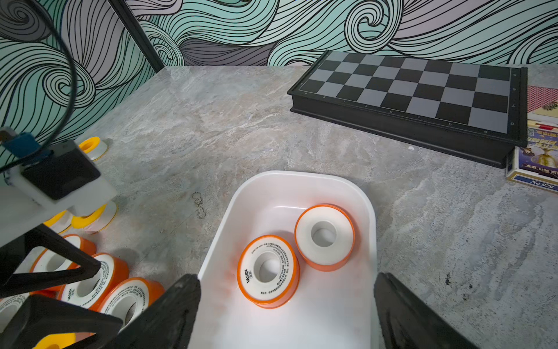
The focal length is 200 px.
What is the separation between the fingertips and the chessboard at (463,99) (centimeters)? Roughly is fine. 38 cm.
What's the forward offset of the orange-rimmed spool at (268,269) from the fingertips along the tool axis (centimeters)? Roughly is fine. 10 cm.
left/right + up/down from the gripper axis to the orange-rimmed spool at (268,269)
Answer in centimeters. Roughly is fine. Left 2 cm and down 11 cm.
